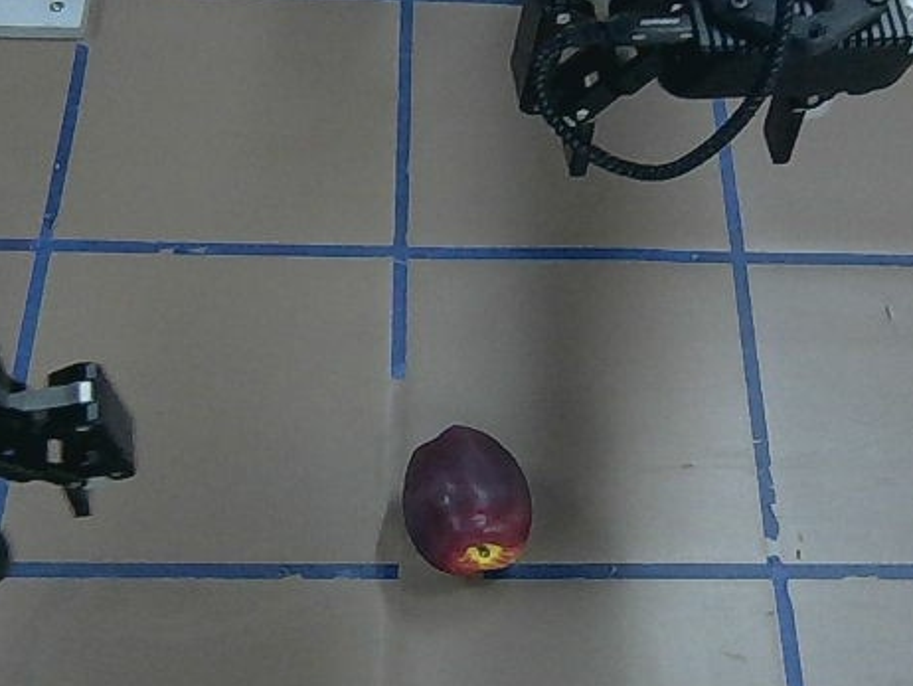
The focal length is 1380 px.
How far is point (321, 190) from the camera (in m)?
0.996
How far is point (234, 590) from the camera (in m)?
0.838
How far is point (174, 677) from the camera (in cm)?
81.1
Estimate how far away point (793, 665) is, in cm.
83.5
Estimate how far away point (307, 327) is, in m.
0.939
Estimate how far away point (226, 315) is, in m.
0.941
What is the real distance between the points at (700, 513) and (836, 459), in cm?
10.1
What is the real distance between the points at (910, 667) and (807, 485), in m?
0.131
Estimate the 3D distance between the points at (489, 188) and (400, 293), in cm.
11.0
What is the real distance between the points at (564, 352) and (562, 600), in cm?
17.8
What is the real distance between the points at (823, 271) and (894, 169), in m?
0.115
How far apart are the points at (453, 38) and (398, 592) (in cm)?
46.0
